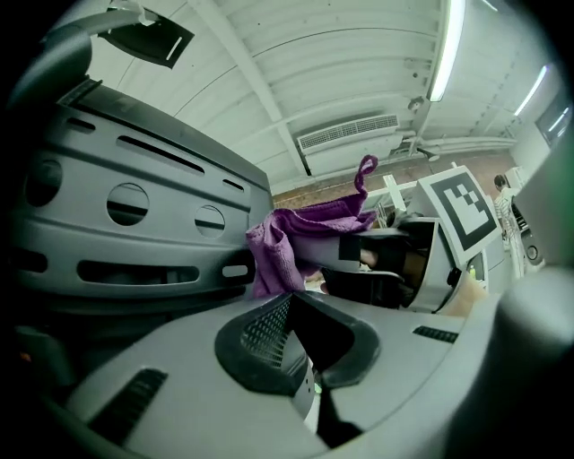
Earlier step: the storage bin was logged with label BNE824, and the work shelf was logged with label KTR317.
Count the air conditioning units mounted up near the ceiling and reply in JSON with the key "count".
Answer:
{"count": 1}
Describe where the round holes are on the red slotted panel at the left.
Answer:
The slotted panel is grey, not red.
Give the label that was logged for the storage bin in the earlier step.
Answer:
The storage bin was logged with label BNE824.
Calculate the distance from pixel <282, 105> to the cloth at pixel <277, 258>. Answer in cm.
Answer:
~166 centimetres.
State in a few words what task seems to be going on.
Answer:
Handling a piece of fabric with grippers
Next: depth of pixel <179, 133> minus depth of the cloth at pixel <277, 258>. Answer in cm.
Answer:
~10 centimetres.
